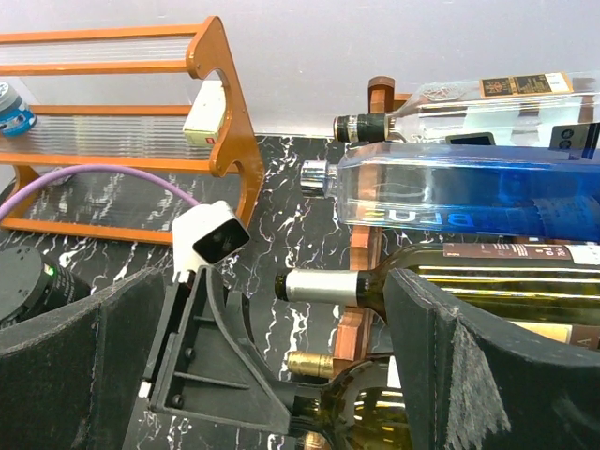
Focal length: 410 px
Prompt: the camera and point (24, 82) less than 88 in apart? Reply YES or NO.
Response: YES

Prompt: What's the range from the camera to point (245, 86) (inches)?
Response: Around 31 in.

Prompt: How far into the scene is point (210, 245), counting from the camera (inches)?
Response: About 13 in from the camera.

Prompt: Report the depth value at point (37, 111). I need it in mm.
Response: About 723 mm from the camera.

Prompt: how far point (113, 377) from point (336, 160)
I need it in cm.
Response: That's roughly 69 cm.

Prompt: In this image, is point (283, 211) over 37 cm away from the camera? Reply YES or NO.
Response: YES

